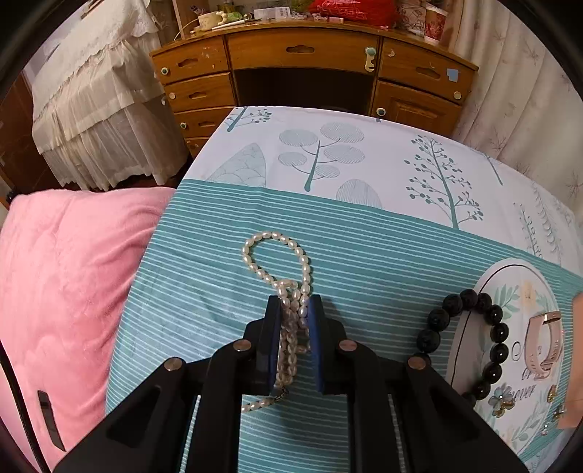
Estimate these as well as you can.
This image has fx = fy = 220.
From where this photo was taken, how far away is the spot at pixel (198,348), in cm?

11.9 cm.

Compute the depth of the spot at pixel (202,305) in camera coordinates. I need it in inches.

5.2 in.

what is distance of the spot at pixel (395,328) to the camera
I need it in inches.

4.7 in.

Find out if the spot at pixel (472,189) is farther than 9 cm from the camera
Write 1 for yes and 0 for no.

1

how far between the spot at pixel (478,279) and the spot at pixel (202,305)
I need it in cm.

20.2 cm.

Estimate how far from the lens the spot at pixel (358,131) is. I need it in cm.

20.4 cm.

